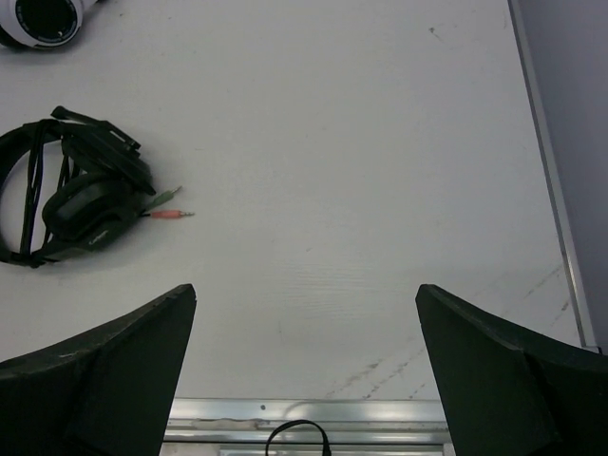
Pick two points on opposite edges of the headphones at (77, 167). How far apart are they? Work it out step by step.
True size ≈ 15.2 cm
Opposite edges: (77, 114), (77, 254)
Size in the image = 254 - 114 = 140 px
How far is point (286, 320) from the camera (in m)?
0.38
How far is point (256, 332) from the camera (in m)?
0.37
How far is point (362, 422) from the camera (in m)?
0.35
